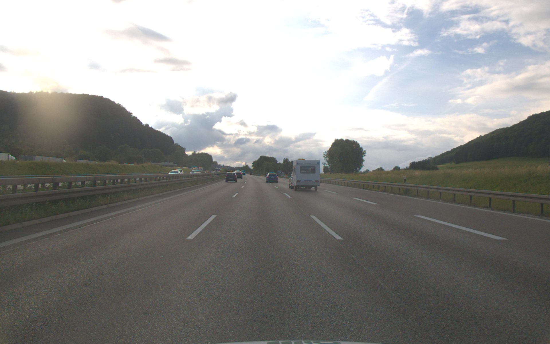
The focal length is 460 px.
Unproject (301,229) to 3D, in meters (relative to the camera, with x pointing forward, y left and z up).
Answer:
(12.50, -0.60, -1.55)

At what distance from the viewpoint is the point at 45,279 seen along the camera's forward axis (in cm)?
649

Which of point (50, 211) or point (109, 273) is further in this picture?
point (50, 211)

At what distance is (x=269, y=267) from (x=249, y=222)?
254 inches

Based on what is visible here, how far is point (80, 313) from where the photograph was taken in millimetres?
4957

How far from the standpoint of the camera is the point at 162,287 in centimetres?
617

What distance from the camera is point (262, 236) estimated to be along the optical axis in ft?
36.1

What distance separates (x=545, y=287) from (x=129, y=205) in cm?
1741

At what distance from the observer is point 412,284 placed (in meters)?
6.33

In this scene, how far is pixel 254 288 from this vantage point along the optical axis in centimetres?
601

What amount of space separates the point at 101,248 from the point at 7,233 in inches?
145

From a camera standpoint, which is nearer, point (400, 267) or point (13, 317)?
point (13, 317)

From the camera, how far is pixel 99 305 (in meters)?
5.29

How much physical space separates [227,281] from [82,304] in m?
1.91

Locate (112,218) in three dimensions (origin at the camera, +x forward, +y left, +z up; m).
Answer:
(14.89, 5.39, -1.51)

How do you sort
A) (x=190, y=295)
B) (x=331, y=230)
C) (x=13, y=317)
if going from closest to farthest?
1. (x=13, y=317)
2. (x=190, y=295)
3. (x=331, y=230)

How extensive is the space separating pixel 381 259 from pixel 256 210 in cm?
1078

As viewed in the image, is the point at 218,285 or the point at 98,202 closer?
the point at 218,285

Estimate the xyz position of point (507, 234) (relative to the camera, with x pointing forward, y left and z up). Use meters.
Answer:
(11.68, -5.75, -1.56)

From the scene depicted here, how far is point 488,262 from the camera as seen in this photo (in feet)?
25.8

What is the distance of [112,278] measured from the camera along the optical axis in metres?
6.59

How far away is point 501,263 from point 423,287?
246 centimetres

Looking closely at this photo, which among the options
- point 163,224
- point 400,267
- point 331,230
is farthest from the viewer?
point 163,224
